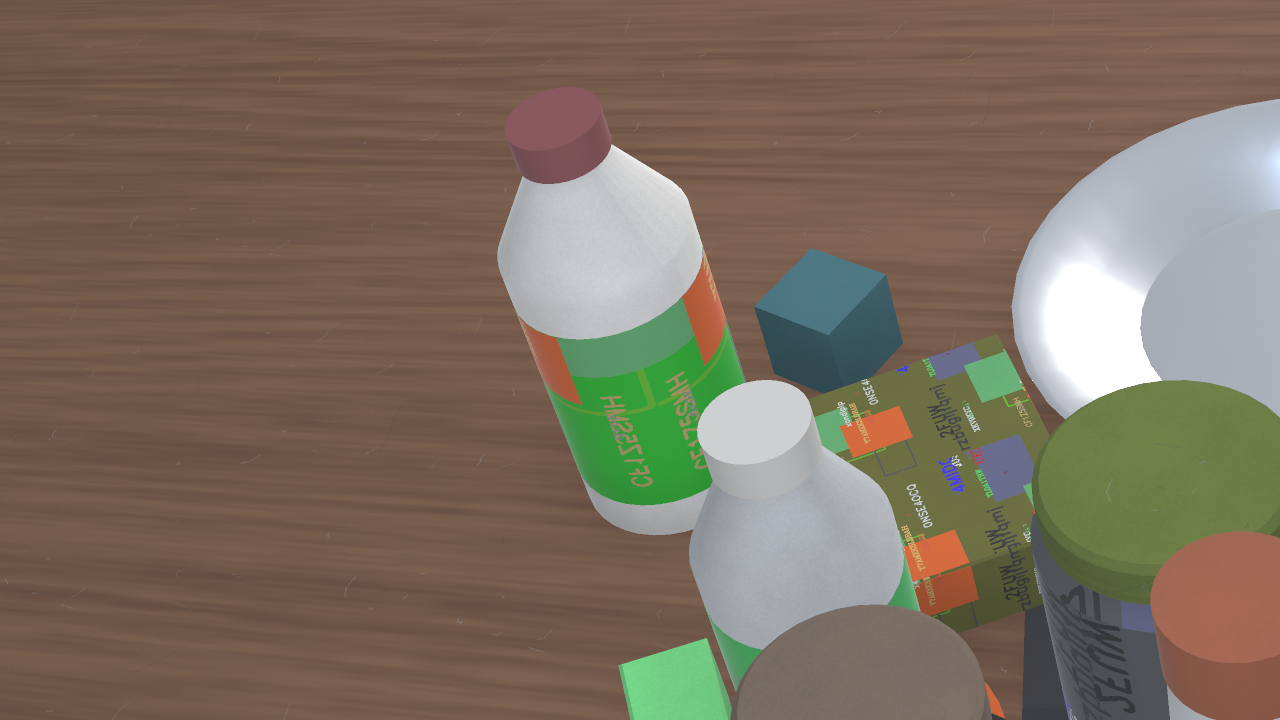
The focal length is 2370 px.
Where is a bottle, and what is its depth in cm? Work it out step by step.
Position in the image: (785, 524)
Endpoints: (689, 555), (878, 486)
Apparent span = sqrt((878 - 689)^2 + (555 - 486)^2) = 201 px
Actual span ≈ 5.4 cm
Distance = focal length * actual span / apparent span = 2370 * 5.4 / 201 = 63.7 cm
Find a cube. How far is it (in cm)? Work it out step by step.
Position in the image: (828, 322)
Endpoints: (808, 252), (848, 384)
Apparent span = sqrt((848 - 808)^2 + (384 - 252)^2) = 138 px
Actual span ≈ 4.9 cm
Distance = focal length * actual span / apparent span = 2370 * 4.9 / 138 = 84.2 cm
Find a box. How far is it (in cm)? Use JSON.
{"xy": [950, 474], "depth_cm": 73.3}
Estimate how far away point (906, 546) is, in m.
0.716
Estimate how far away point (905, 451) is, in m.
0.745
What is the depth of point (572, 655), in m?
0.762
